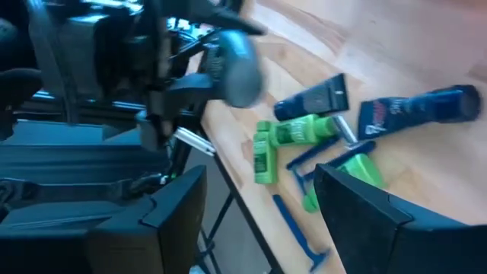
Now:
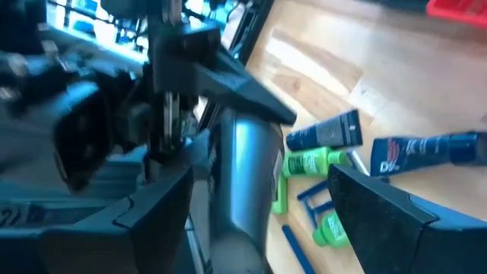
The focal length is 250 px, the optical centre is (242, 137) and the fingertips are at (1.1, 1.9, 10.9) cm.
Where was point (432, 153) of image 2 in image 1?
[417, 112]
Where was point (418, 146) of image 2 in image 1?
[403, 106]
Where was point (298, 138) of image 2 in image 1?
[285, 106]
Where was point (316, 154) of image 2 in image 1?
[303, 122]
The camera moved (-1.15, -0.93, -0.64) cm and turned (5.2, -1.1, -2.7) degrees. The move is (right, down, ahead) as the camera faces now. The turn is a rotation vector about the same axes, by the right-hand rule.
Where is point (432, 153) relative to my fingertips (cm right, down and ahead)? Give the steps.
Same point in image 1: (417, 112)
Lens distortion: small, but there's too little parallax to triangulate reliably
Depth by eye ≈ 20.7 cm
Right of the camera ≈ 16.0 cm
Down from the camera ≈ 1.4 cm
Offset = (right, down, depth) - fingertips = (16.0, 1.4, 20.7) - (1.1, 1.9, 10.9) = (14.9, -0.5, 9.8) cm
If I closed now, would that point be between the fingertips? no
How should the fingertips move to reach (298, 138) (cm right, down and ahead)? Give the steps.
Same point in image 1: (285, 106)
Lens distortion: small
Corrected for the turn = (285, 106) rotated by (-5.2, 1.1, 2.7) degrees = (291, 131)
Parallax in x = 291 - 298 = -7 px, too small to triangulate
Depth by eye ≈ 35.5 cm
Right of the camera ≈ 8.1 cm
Down from the camera ≈ 0.2 cm
Offset = (right, down, depth) - fingertips = (8.1, 0.2, 35.5) - (1.1, 1.9, 10.9) = (7.0, -1.7, 24.6) cm
If I closed now, would that point be between the fingertips? no
